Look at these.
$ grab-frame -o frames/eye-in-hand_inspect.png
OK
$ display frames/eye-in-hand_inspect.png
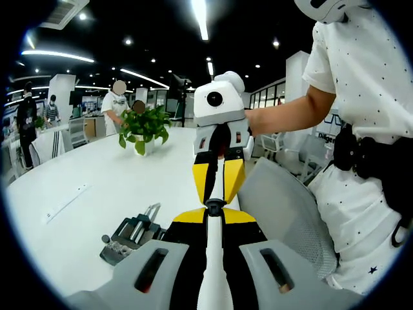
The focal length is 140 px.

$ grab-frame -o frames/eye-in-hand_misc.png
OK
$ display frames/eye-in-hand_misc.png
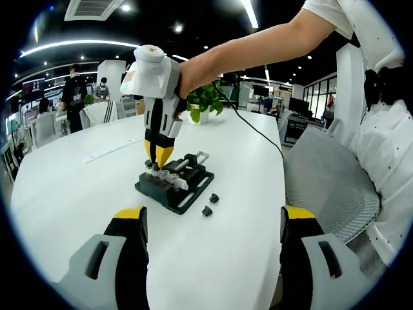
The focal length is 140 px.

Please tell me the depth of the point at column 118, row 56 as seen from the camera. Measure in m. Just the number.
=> 3.72
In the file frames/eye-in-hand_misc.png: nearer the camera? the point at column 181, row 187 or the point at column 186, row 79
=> point at column 186, row 79
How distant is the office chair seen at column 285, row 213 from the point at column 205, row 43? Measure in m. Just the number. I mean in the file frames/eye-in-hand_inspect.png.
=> 4.04
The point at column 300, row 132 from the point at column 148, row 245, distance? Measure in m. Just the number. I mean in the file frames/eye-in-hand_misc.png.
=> 3.21
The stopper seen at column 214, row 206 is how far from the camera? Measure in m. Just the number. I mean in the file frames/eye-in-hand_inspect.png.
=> 0.12
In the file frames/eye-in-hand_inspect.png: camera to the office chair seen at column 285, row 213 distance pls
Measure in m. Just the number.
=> 0.27
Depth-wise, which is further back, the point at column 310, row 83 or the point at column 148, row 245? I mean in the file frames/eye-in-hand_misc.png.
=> point at column 310, row 83
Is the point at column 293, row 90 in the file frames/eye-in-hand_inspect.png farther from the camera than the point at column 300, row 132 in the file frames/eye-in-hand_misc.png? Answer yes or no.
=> No
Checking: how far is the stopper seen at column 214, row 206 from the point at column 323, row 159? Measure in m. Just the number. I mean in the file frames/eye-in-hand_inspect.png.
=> 1.77
